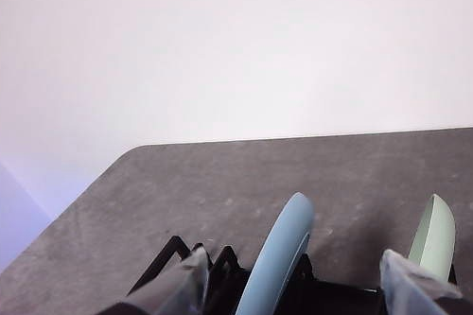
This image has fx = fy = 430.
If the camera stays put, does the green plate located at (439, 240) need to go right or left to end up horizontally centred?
left
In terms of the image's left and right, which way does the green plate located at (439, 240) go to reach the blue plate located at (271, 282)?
left
